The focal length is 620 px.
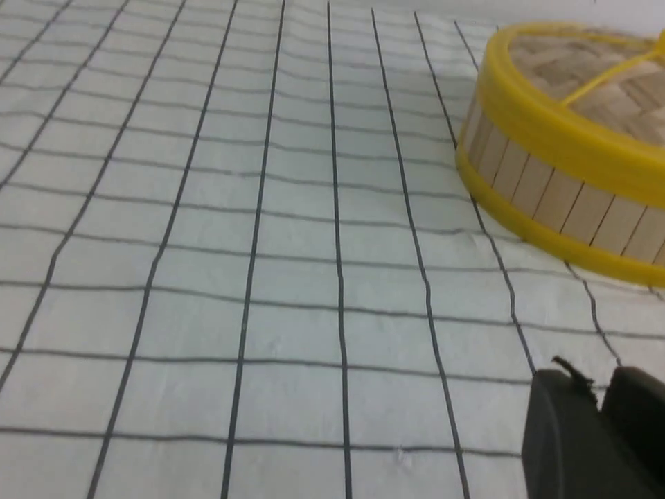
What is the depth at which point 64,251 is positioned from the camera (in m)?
0.32

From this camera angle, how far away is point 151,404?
0.26 metres

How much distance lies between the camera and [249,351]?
288mm

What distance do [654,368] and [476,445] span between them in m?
0.12

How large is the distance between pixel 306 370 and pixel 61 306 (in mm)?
117

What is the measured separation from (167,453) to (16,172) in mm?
211

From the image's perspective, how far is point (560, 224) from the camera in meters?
0.38

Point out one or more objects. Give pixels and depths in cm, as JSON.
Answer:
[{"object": "lid", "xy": [634, 91], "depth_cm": 37.0}, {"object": "steamer basket", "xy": [578, 208], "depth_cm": 36.5}]

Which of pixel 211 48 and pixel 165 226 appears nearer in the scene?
pixel 165 226

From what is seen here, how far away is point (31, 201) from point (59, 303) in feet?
0.28

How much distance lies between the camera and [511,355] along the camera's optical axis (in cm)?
31.3

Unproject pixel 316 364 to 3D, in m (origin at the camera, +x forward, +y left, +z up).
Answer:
(0.289, 0.007, -0.053)

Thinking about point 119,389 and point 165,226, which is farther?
point 165,226

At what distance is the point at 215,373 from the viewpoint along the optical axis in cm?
27.6

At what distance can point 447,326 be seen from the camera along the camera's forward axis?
32.2 cm

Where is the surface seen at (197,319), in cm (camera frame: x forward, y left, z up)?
(29.9, 6.4, -3.3)

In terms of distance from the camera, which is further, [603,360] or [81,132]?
[81,132]

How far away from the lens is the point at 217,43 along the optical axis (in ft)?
1.82
